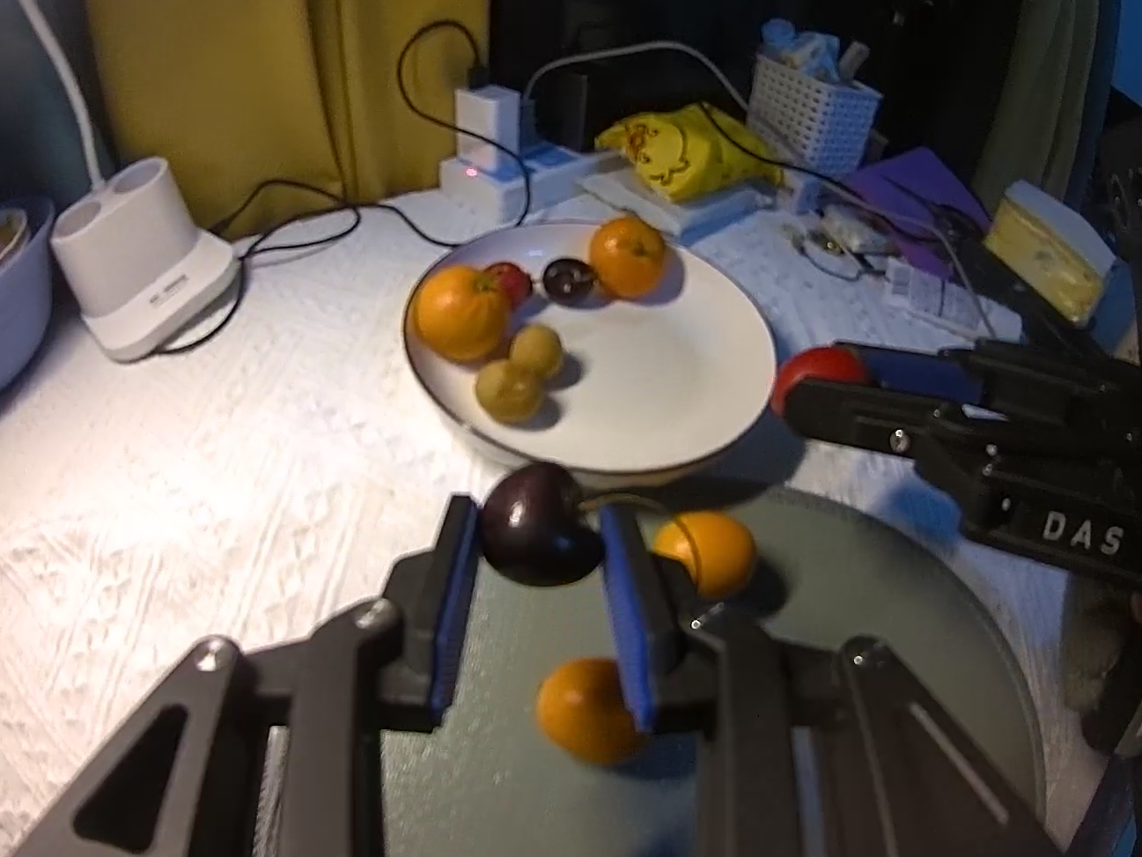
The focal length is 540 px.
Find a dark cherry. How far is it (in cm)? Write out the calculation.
Location: (541, 526)
Edges: (511, 473), (559, 586)
Size in the image = sqrt((559 - 511)^2 + (586 - 473)^2) = 123 px
Actual size ≈ 2.7 cm
Distance from the camera = focal length * actual size / size in the image = 540 * 2.7 / 123 = 11.9 cm
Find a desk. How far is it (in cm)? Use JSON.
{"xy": [189, 445], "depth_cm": 21.3}
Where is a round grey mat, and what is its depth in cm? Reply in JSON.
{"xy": [919, 612], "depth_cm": 17.3}
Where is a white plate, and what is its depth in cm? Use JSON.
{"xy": [718, 374], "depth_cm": 25.8}
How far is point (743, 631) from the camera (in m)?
0.073
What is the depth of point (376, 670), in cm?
7.1
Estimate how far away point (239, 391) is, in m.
0.240
